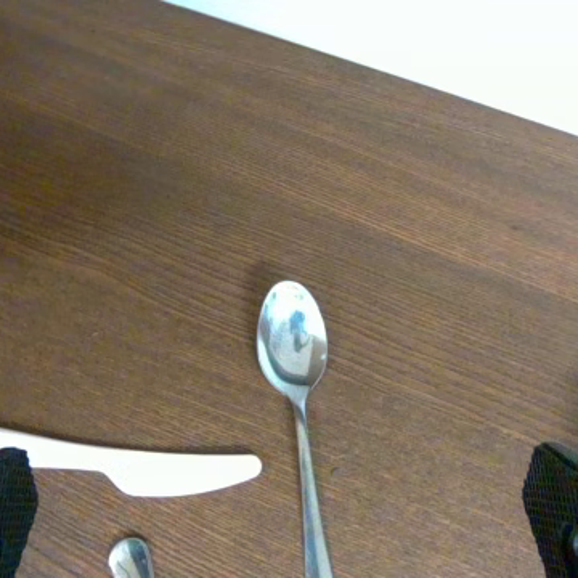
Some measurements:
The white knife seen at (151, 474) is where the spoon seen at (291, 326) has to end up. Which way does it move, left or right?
left
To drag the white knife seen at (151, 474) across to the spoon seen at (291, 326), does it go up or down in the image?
up
